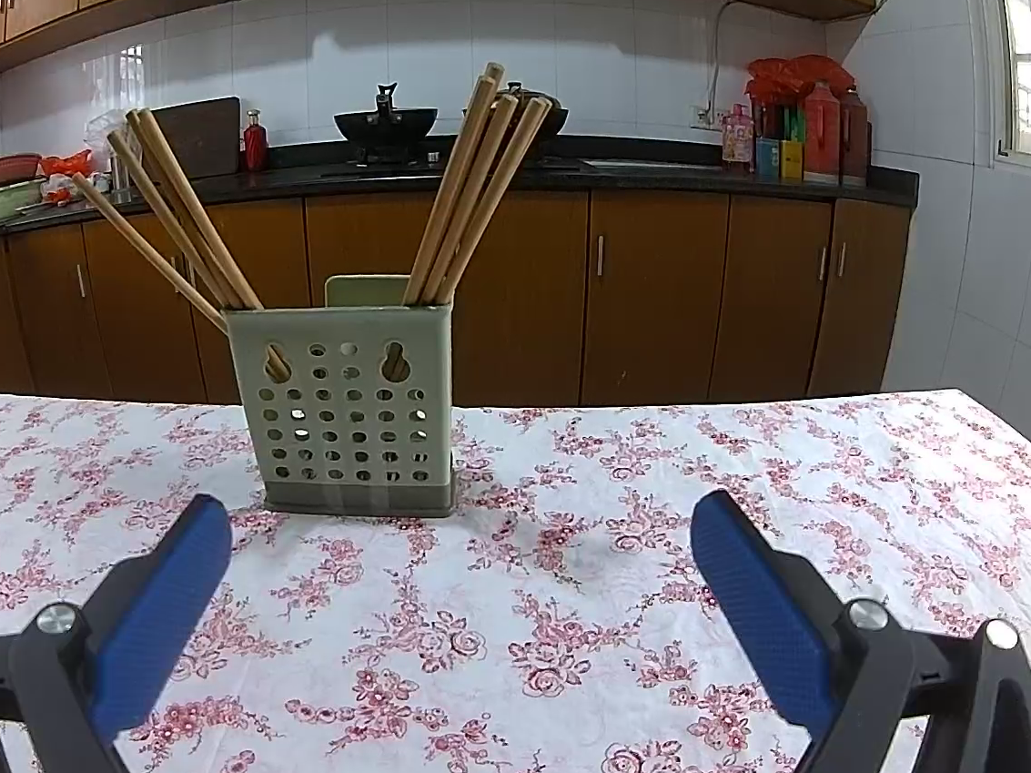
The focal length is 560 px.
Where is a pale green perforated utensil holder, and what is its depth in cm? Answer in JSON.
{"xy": [346, 440], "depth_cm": 33.8}
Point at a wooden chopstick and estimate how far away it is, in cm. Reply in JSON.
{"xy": [488, 86], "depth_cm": 22.1}
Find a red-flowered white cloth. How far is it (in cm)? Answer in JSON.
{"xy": [502, 715], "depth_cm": 21.4}
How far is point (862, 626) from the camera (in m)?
0.06
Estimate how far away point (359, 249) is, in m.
1.48
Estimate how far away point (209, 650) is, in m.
0.24
